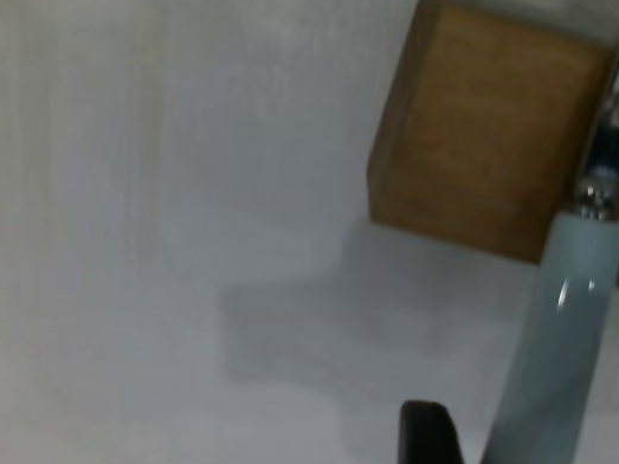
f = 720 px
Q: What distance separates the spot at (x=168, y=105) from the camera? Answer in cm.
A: 14 cm.
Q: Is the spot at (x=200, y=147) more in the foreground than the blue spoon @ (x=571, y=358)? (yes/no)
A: No.
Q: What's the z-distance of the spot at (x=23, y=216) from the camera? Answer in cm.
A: 15 cm.
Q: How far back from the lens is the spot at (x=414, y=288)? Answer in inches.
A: 6 in.
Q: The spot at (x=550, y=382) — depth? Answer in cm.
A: 10 cm.
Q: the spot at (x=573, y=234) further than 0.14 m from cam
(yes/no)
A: No.
